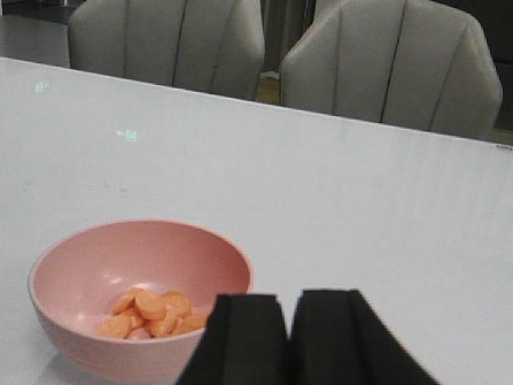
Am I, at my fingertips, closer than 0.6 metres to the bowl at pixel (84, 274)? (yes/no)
Yes
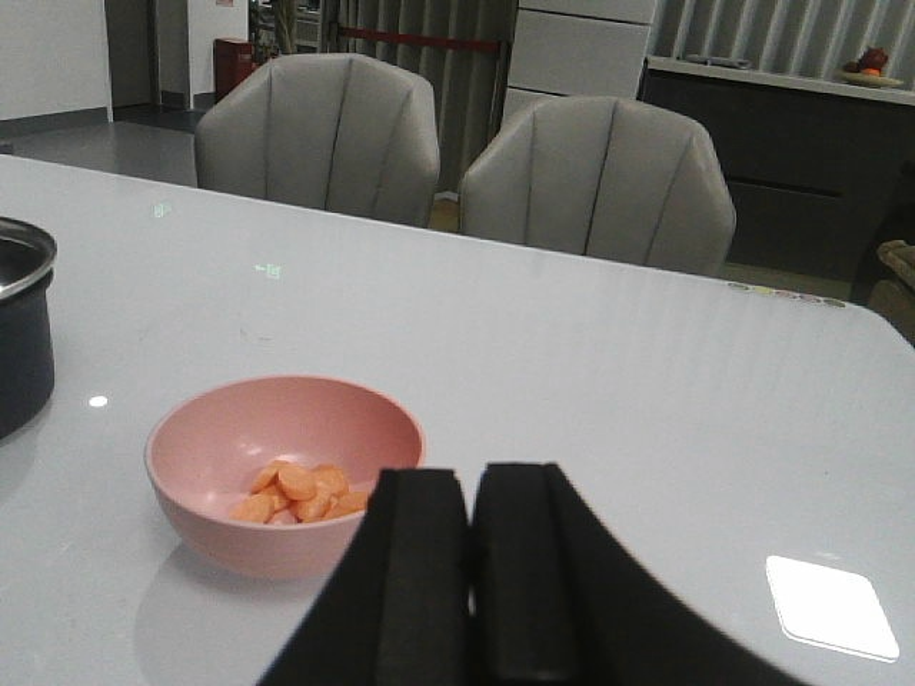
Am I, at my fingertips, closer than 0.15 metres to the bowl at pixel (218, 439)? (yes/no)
No
